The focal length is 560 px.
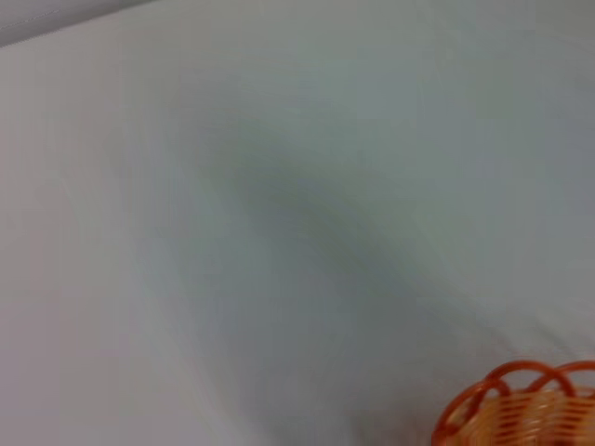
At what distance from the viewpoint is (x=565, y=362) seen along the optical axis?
281mm

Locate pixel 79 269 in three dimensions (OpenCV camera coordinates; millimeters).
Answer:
(-96, 20, 259)

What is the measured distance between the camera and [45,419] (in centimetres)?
22.5

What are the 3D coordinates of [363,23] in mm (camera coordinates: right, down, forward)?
(50, -140, 393)

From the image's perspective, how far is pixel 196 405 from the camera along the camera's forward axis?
0.787 feet

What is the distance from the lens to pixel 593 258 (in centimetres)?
31.9

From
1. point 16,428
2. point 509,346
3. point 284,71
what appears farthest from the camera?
point 284,71

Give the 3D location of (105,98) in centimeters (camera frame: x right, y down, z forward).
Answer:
(-10.2, -7.0, 31.4)

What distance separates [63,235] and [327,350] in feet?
0.439

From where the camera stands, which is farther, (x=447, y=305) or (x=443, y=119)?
(x=443, y=119)

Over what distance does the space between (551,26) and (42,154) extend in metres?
0.371

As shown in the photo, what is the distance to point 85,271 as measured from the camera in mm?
259

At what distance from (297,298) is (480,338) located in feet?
0.303

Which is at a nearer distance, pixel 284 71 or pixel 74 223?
pixel 74 223

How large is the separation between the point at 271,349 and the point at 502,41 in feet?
0.956

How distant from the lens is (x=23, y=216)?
26.4 cm

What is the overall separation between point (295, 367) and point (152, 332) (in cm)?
6.6

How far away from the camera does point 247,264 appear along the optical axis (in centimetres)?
27.9

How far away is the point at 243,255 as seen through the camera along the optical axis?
28.1 cm

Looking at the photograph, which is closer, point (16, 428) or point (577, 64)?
point (16, 428)

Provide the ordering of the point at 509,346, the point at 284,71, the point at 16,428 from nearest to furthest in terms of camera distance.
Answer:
the point at 16,428 → the point at 509,346 → the point at 284,71

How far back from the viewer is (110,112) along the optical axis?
1.014ft

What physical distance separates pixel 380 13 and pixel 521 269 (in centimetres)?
20.7
